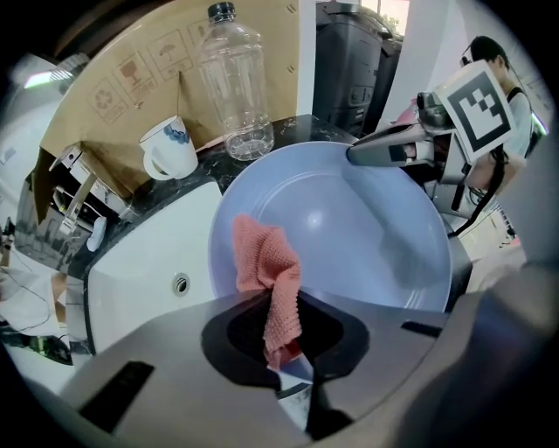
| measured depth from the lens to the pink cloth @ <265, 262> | 4.1 inches |
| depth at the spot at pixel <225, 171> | 7.9 inches |
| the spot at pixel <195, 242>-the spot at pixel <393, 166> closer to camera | the spot at pixel <393, 166> |
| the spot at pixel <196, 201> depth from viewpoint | 7.4 inches |
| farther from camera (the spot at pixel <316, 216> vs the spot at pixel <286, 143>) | the spot at pixel <286, 143> |
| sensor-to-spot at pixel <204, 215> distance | 7.0 inches |
